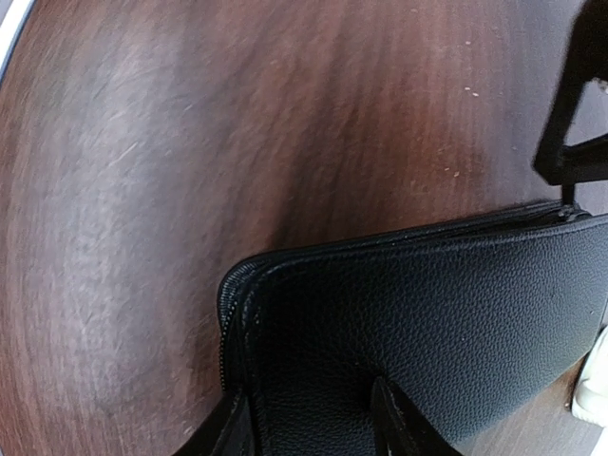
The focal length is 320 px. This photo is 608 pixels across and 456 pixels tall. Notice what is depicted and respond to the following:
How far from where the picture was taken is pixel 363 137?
0.377 feet

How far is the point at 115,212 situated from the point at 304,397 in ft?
0.281

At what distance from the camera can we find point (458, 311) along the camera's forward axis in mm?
118

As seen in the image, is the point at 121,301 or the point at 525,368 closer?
the point at 121,301

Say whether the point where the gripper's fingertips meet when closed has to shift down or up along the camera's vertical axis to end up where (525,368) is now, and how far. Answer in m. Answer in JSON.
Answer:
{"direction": "down", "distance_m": 0.024}

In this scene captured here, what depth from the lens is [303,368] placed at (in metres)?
0.097

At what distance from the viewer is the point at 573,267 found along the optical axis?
0.502 feet

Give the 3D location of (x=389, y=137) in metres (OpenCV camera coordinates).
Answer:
(0.031, -0.034, 0.119)

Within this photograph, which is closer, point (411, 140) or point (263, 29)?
point (263, 29)

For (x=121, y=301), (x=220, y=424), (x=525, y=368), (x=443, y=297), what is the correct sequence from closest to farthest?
(x=220, y=424), (x=121, y=301), (x=443, y=297), (x=525, y=368)

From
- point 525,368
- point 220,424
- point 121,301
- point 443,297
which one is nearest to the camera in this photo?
point 220,424

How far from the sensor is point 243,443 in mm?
81

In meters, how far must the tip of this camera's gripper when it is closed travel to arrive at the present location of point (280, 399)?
0.011

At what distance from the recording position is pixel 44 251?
0.265ft

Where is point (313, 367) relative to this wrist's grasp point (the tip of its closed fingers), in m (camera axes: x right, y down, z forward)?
(0.000, -0.009, 0.006)

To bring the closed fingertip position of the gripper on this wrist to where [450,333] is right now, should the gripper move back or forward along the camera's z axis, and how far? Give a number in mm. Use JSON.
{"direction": "forward", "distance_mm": 25}

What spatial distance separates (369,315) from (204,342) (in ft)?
0.186

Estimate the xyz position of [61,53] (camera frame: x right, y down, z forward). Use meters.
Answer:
(-0.085, -0.059, 0.077)

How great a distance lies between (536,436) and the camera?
0.192 meters

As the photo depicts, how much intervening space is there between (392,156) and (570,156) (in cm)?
8.0

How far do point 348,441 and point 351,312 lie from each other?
52 millimetres

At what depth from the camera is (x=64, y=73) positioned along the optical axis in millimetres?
78

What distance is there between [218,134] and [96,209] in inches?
1.83

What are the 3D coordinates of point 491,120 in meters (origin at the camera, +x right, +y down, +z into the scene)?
(0.092, -0.053, 0.138)

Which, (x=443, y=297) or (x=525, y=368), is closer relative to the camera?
(x=443, y=297)

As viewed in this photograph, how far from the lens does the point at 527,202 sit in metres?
0.151

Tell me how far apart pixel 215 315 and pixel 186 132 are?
6.0cm
